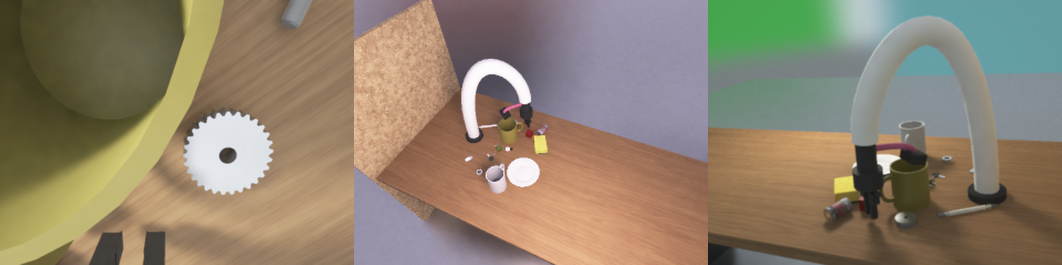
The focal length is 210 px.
[request] Find the distance between point (x=23, y=108) and the camera. [centimetres] Leave out the unit.
[reply] 9.3
[request] Give me the direct distance from point (x=133, y=244) to the mug seen at (x=82, y=103). [centimetres] Leave out the unit.
[reply] 10.4
[request] Which is closer: point (x=269, y=110), point (x=133, y=244)?
[reply] point (x=269, y=110)
[request] Checking: how far is the mug seen at (x=82, y=103) from my camera right now, in centimetres? Leave out the unit.
[reply] 11.9
